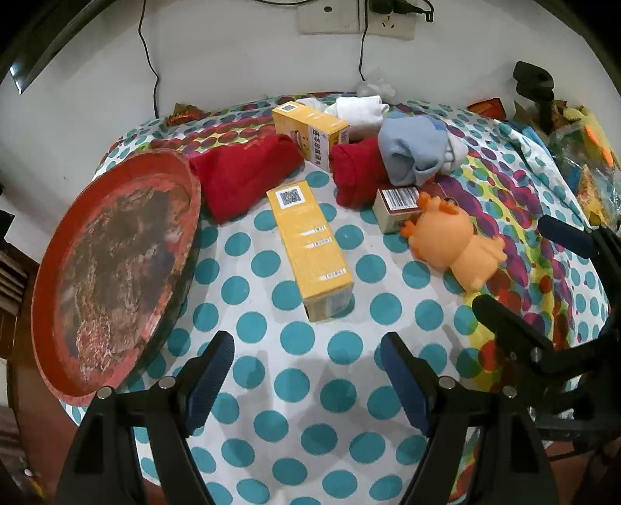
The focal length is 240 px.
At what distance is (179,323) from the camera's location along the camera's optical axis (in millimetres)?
176

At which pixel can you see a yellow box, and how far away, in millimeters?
[310,248], 137 millimeters

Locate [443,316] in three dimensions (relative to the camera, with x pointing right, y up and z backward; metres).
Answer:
(0.104, -0.037, -0.158)

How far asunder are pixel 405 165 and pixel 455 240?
0.213ft

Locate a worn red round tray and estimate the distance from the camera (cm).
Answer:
(112, 268), 20.8 cm

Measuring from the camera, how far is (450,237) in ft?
0.461

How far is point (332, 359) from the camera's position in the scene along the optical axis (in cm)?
15.5

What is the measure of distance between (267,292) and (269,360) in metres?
0.052

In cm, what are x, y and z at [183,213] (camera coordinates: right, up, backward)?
(-13.2, 5.8, -22.6)

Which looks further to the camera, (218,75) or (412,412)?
(218,75)

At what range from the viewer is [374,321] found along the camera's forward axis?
16.4 centimetres

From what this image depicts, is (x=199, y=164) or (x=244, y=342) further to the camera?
(x=199, y=164)

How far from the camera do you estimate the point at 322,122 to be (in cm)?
19.5

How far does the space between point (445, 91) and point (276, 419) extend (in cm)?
50.6

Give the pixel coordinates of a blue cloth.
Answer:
(415, 149)

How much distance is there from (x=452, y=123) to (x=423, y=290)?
0.974 ft

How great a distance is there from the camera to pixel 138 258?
0.208 m

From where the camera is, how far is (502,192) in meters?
0.204

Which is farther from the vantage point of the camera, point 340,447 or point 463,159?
point 463,159

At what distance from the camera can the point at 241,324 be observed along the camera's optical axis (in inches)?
6.75
